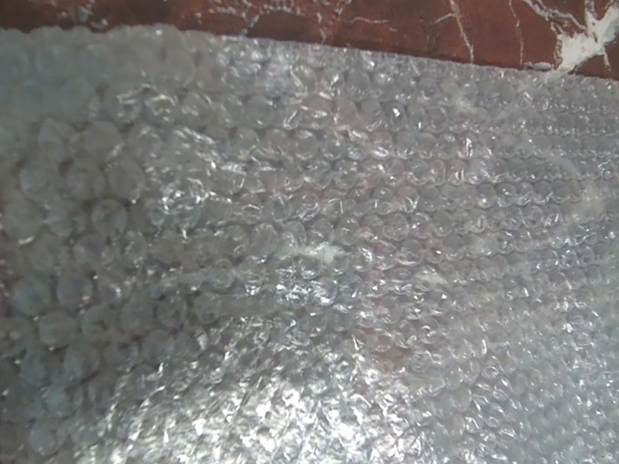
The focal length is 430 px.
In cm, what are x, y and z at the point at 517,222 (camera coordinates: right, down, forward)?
(9.0, -0.3, 19.5)

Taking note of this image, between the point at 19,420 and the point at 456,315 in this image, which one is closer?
the point at 19,420

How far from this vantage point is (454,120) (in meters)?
0.180

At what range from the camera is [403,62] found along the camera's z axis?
0.552 ft

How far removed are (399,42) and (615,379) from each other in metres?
0.191

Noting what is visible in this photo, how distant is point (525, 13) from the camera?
0.197 m

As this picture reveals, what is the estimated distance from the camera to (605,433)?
0.221 m

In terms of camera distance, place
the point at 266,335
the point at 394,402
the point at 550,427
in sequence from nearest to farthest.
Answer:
the point at 266,335, the point at 394,402, the point at 550,427

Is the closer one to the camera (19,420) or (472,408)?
(19,420)

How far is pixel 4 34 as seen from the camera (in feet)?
0.373

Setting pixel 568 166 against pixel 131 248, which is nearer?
pixel 131 248

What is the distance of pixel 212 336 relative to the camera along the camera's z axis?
13.6cm

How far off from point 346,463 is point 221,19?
15.0cm

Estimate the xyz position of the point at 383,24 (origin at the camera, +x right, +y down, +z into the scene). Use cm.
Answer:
(2.7, -7.1, 16.5)

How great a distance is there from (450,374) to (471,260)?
0.045 metres

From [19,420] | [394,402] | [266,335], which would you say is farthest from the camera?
[394,402]

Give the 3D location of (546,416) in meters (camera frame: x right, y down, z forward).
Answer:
(0.110, 0.081, 0.203)

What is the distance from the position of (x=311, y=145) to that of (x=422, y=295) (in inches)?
2.77

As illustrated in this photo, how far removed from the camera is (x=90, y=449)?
0.393 feet

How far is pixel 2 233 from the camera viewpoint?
0.112 m

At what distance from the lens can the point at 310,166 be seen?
152mm

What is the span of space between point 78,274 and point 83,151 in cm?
3.3

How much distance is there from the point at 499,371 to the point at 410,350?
4.9 cm
